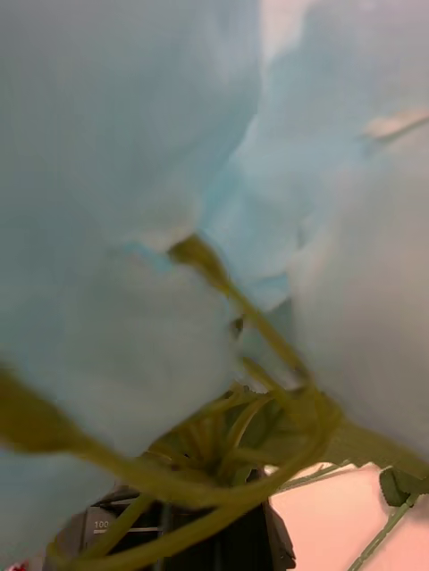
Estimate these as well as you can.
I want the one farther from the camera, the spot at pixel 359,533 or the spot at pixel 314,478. The spot at pixel 314,478.
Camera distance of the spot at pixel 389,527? 33.4 cm.
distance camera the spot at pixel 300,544 35.6 cm.
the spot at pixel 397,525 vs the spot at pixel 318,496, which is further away The spot at pixel 318,496.
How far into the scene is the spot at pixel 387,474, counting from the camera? 36.7 cm.
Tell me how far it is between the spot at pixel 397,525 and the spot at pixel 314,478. 9.4 cm.
